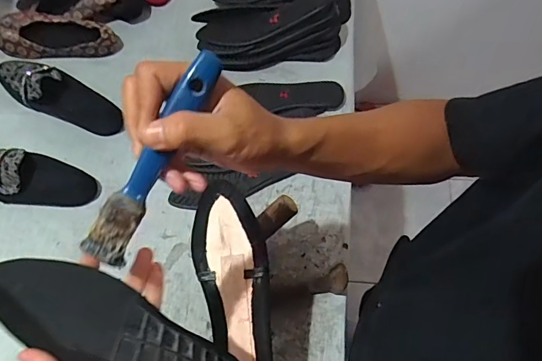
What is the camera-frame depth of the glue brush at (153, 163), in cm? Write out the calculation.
Edges: (216, 55), (99, 260)
Physical size across the line of sight ≈ 15.9 cm
Size in the image = √((216 - 99)² + (260 - 55)²) = 236 px
Focal length ≈ 430 px
Distance = focal length × physical size / size in the image = 430 × 15.9 / 236 = 29.0 cm
